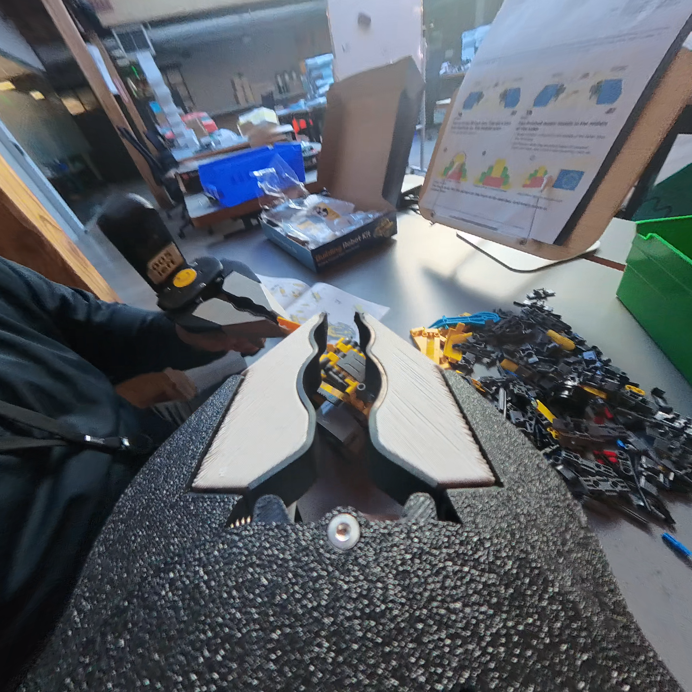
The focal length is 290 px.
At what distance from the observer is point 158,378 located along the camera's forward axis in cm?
113.3

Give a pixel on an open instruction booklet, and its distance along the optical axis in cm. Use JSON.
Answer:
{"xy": [325, 299], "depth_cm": 51.6}

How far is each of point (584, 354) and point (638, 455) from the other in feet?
0.385

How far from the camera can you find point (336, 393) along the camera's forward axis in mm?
307

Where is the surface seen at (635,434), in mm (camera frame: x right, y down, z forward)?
(274, 83, 275)

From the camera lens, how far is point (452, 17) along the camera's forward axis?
4239mm

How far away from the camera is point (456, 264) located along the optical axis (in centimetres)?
56.1

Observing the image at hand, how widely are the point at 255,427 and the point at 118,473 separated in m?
0.340

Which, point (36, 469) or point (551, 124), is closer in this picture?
point (36, 469)

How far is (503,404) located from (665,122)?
0.362m

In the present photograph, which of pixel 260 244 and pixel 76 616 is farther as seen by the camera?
pixel 260 244

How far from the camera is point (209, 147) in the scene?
9.486ft

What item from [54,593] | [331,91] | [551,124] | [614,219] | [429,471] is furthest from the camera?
[331,91]

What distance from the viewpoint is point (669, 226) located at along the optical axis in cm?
35.6

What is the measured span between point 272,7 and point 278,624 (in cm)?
748.0

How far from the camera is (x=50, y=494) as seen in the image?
257 mm

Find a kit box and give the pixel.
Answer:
(329, 236)

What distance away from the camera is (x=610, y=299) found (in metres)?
0.416

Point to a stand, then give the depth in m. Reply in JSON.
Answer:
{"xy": [561, 131], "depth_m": 0.398}

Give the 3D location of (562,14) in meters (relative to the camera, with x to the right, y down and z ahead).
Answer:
(0.300, -0.460, 0.403)
